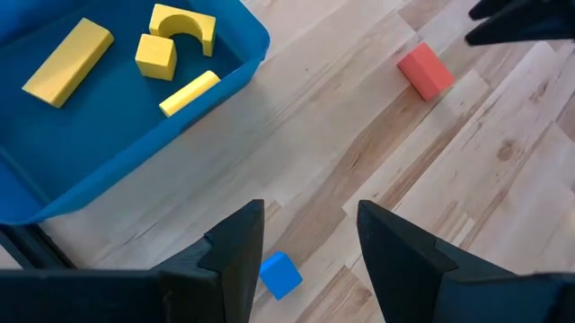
**Question:** If this photo were flipped top-to-bottom, which side of the red-orange block at (x=426, y=72) would the small blue cube at (x=280, y=276) be on: right or left?
[a] right [b] left
**Answer:** b

**Question:** If a tool sweeps the red-orange block at (x=426, y=72) leftward in the camera image, does the red-orange block at (x=426, y=72) get closer to the small blue cube at (x=280, y=276)?
[a] yes [b] no
**Answer:** a

